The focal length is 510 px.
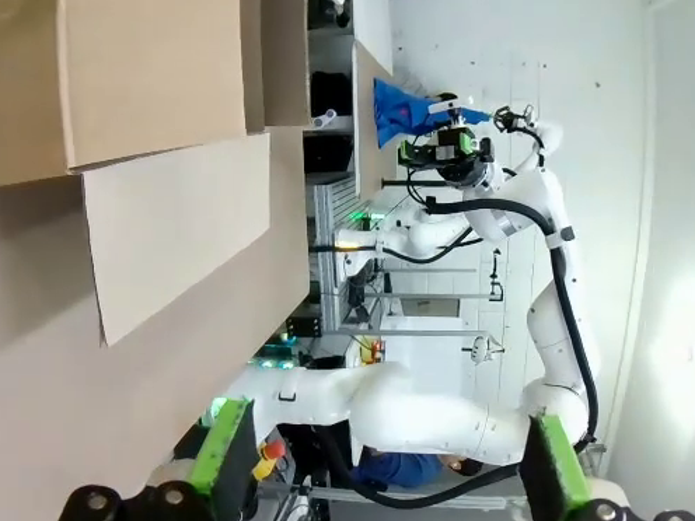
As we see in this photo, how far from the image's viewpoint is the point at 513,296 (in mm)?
3288

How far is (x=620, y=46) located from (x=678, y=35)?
0.490 m

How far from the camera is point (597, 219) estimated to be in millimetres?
3144

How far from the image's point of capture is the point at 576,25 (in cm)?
292.3

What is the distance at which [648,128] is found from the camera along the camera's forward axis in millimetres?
2930

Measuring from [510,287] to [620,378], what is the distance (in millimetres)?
1133

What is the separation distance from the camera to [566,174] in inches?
123.73

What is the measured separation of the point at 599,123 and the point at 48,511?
348.4cm

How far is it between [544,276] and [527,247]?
0.767ft

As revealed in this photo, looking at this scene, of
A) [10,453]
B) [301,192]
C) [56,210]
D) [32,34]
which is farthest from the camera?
[301,192]

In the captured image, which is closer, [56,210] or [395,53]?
[56,210]

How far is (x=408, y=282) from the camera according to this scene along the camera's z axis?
3216mm

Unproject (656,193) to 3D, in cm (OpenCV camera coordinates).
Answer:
(203.1, -46.8, 291.7)

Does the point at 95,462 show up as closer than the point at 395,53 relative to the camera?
Yes

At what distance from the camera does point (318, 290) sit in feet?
6.848

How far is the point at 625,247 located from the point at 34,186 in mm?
3508

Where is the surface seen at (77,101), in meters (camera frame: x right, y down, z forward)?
(-0.170, -0.103, 0.282)

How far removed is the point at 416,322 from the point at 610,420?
222.5cm

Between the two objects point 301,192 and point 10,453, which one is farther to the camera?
point 301,192

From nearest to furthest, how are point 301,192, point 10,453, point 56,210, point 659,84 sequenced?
point 10,453 < point 56,210 < point 301,192 < point 659,84

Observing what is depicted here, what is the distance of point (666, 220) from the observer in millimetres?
2773

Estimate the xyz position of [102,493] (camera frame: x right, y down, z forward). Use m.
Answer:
(-0.055, 0.051, 0.096)

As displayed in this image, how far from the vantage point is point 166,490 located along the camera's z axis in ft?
0.329
